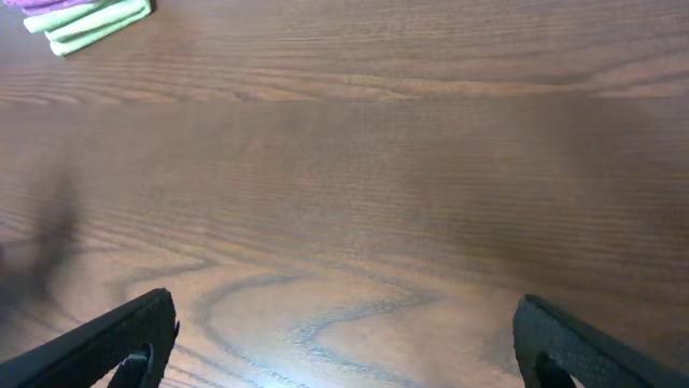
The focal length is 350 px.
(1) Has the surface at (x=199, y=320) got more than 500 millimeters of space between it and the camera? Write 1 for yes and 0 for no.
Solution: 0
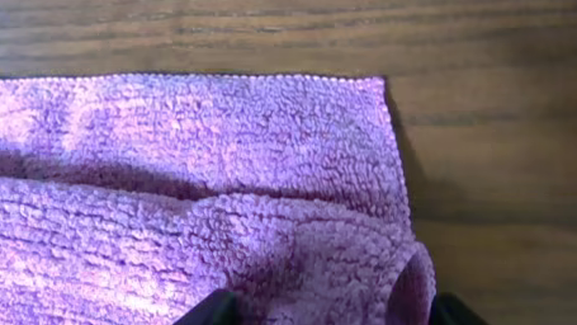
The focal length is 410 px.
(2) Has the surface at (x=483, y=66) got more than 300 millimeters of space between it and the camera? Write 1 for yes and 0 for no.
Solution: 0
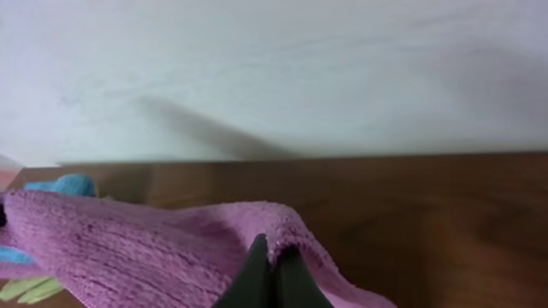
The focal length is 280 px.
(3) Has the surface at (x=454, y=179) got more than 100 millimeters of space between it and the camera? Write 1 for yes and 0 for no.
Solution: 1
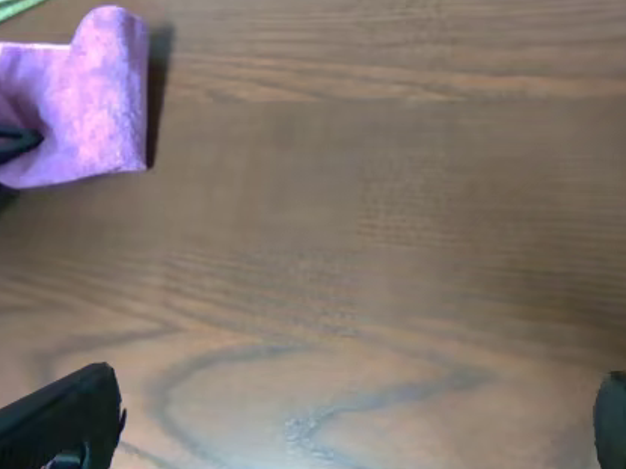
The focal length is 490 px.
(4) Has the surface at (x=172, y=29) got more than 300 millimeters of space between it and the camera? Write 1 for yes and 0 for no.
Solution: 1
